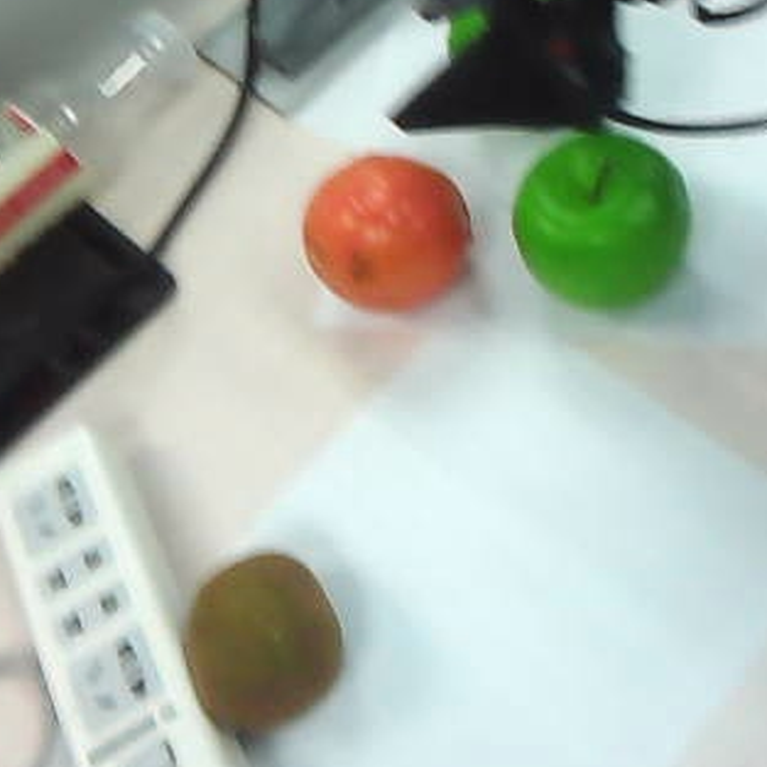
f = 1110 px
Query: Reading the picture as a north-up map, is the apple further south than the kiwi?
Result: no
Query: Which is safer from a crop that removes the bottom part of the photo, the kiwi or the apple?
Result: the apple
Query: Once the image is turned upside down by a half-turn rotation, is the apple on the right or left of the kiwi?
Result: left
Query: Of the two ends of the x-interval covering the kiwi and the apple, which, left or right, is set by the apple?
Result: right
